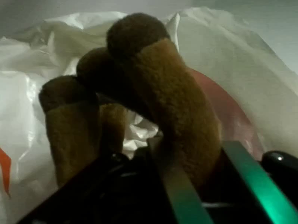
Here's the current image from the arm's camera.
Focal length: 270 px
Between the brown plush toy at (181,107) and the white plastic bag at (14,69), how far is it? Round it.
Around 24 centimeters
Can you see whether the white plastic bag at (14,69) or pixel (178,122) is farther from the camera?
The white plastic bag at (14,69)
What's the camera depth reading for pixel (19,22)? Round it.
Around 39 centimeters
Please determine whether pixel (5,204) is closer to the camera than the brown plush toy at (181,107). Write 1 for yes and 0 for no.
0
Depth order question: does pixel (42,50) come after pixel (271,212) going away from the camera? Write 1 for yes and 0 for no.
1
